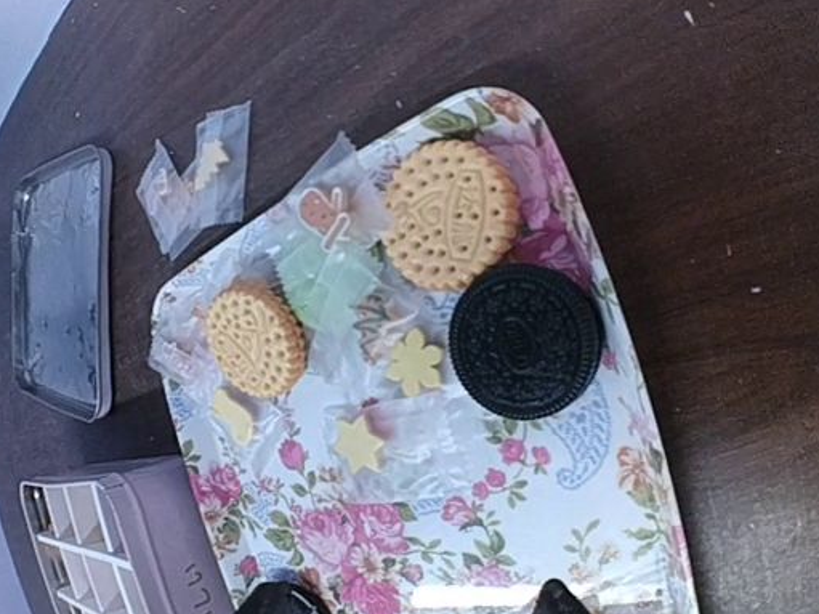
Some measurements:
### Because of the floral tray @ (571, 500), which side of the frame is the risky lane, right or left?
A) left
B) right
B)

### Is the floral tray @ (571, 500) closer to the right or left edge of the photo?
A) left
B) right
B)

